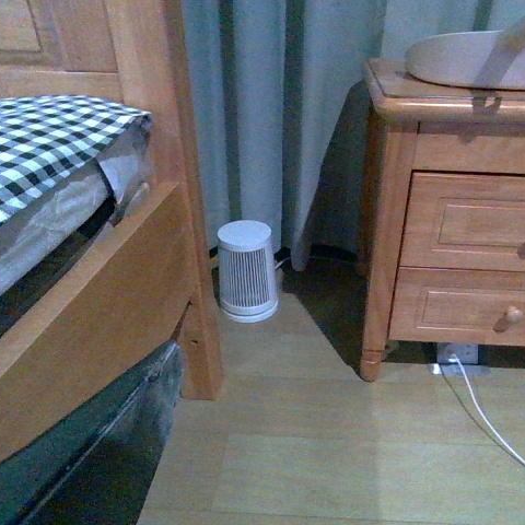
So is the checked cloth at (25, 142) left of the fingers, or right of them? left
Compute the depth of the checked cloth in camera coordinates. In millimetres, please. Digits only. 352
